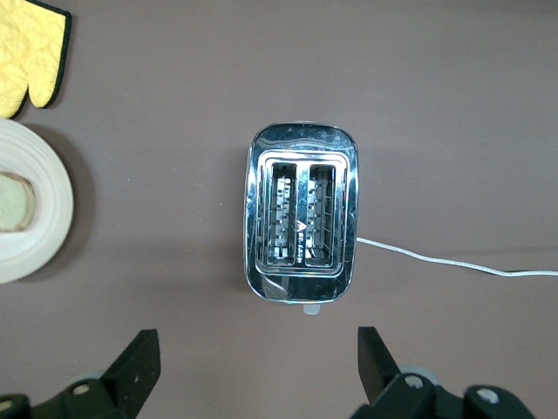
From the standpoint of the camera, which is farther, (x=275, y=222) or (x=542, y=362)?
(x=542, y=362)

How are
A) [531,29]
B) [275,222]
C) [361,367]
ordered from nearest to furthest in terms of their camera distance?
[361,367]
[275,222]
[531,29]

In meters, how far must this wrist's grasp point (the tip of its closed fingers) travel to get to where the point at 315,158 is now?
0.32

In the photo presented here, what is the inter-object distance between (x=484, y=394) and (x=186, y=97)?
63.7 cm

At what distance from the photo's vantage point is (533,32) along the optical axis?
2.035ft

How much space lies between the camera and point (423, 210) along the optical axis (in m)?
0.64

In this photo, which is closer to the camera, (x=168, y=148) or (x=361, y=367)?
(x=361, y=367)

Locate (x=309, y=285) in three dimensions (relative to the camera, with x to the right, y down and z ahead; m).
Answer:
(0.039, 0.100, 0.457)

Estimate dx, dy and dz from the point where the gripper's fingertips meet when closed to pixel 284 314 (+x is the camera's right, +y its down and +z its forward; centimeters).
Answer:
(1.8, 13.9, 48.2)

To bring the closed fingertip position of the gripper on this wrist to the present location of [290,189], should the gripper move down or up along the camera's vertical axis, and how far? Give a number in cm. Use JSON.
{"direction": "up", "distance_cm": 9.4}

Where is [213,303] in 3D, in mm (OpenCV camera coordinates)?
(-130, 177, 645)

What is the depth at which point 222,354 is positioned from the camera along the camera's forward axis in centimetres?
65.0

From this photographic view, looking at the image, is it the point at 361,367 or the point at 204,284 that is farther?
the point at 204,284

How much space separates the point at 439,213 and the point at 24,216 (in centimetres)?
77.7

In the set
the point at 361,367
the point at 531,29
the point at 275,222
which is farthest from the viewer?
the point at 531,29

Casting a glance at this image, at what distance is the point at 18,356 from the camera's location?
2.128ft

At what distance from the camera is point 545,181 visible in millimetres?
633

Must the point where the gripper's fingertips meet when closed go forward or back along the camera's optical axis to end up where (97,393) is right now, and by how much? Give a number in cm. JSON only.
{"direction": "back", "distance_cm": 6.1}

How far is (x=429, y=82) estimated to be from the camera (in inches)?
24.60

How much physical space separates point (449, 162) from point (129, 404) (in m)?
0.65

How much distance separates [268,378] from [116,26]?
724 millimetres

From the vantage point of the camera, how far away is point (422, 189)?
0.63 metres

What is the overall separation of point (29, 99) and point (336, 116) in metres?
0.57

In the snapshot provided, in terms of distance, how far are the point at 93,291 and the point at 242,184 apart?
1.157ft

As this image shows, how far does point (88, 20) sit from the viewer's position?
0.62 metres

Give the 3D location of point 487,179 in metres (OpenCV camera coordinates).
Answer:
(0.391, -0.060, 0.633)

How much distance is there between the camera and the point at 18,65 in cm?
61.2
